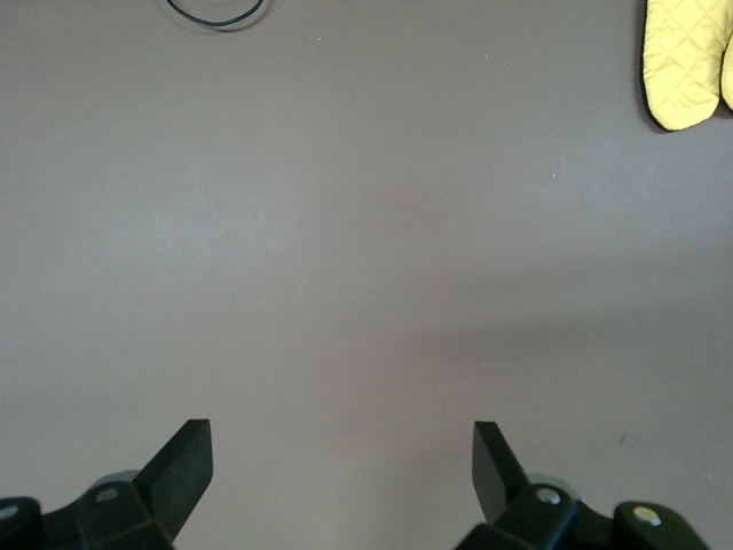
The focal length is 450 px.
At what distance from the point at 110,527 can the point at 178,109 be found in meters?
0.589

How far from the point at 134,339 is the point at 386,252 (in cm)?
36.1

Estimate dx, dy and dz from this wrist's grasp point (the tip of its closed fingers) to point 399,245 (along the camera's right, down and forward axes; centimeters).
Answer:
(4.9, -10.8, 42.7)

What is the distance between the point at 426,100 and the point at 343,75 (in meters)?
0.114

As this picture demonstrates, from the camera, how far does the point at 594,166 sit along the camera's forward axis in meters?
0.588

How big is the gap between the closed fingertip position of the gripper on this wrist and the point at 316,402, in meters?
0.458

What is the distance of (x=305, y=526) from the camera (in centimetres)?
62.0

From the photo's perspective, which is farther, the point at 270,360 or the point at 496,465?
the point at 270,360

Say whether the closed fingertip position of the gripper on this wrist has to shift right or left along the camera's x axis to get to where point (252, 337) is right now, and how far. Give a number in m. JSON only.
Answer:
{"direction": "left", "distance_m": 0.148}

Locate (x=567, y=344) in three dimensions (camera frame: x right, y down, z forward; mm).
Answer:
(270, 88, 605)

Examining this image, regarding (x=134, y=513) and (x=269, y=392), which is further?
(x=269, y=392)

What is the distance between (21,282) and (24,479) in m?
0.274

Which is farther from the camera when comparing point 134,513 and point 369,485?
point 369,485

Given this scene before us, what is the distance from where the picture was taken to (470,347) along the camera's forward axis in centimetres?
60.3

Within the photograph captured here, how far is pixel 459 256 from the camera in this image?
59.4 cm

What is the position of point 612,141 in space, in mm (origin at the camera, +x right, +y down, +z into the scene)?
(322, -184, 586)

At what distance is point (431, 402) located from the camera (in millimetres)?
608

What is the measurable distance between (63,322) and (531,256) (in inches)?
25.15

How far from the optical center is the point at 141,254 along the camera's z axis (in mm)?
590

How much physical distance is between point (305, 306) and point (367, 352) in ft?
0.340

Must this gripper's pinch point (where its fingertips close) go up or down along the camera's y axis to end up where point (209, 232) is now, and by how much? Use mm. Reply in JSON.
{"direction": "up", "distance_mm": 126}

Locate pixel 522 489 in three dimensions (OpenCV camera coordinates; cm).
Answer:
(3.9, 5.4, 11.4)

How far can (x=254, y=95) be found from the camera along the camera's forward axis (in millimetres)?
577

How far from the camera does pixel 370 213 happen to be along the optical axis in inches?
23.16

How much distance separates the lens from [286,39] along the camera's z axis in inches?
22.56
